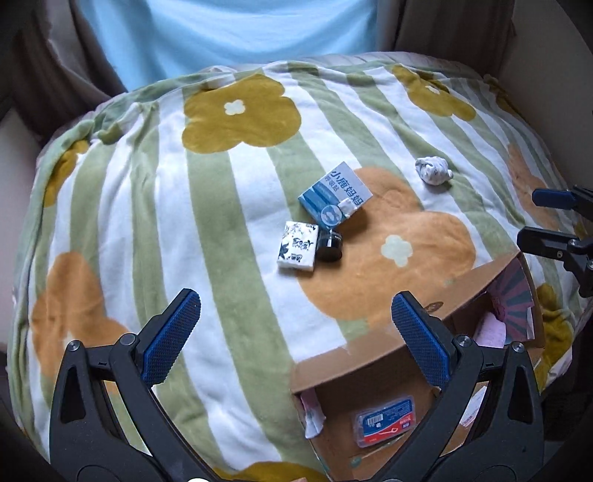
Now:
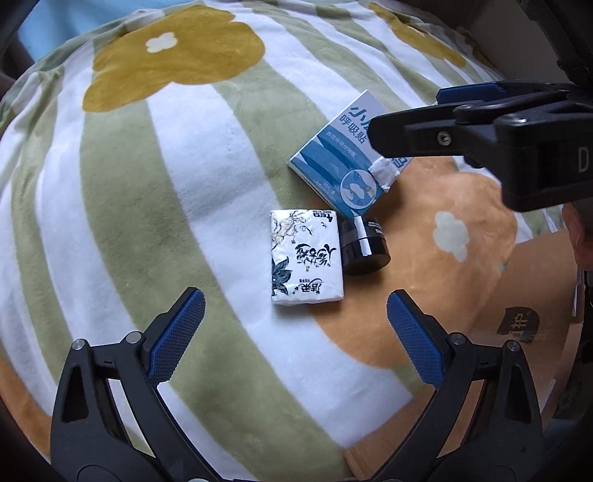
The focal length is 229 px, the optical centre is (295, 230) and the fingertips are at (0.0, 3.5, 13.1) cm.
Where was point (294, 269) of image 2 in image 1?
[290, 248]
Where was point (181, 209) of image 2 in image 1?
[243, 214]
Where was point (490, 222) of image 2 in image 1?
[441, 247]
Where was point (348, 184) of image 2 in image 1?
[325, 212]
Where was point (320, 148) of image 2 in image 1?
[312, 193]
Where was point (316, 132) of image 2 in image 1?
[312, 184]
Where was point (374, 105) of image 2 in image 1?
[346, 169]
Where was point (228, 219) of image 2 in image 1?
[265, 223]
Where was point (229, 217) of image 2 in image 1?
[266, 223]
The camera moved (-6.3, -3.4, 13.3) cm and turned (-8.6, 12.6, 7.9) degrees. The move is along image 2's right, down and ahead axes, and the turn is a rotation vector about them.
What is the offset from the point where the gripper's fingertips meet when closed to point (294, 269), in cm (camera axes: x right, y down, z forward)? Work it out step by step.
In image 1: (290, 248)
Lens distortion: small
Corrected for the turn = (290, 248) rotated by (8.6, -12.6, -7.9) degrees = (239, 218)
Disparity in x = 239 - 294 = -55 px
Pixels from centre = 239 - 295 = -56 px
Depth = (focal length × move right - pixels from centre × move ahead) / disparity = (229 × (-6.3) - (-56) × 13.3) / (-55) = (-1442.7 - (-744.8)) / (-55) = -697.9 / (-55) = 12.7 cm
Right of the camera = (x - centre x) × depth / focal length = (294 - 295) × 12.7 / 229 = -0.1 cm
Down from the camera = (y - centre y) × depth / focal length = (269 - 230) × 12.7 / 229 = 2.2 cm
Offset = (right, down, depth) - fingertips = (-0.1, 2.2, 12.7) - (0.0, 3.5, 13.1) = (-0.1, -1.3, -0.4) cm
Between the fingers? maybe
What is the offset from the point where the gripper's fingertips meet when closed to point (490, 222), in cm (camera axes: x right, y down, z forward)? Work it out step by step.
In image 1: (441, 247)
Lens distortion: too large to triangulate
Depth by eye ≈ 17.0 cm
Right of the camera ≈ 20.0 cm
Down from the camera ≈ -0.9 cm
Offset = (right, down, depth) - fingertips = (20.0, -0.9, 17.0) - (0.0, 3.5, 13.1) = (20.0, -4.4, 3.9) cm
Between the fingers? no
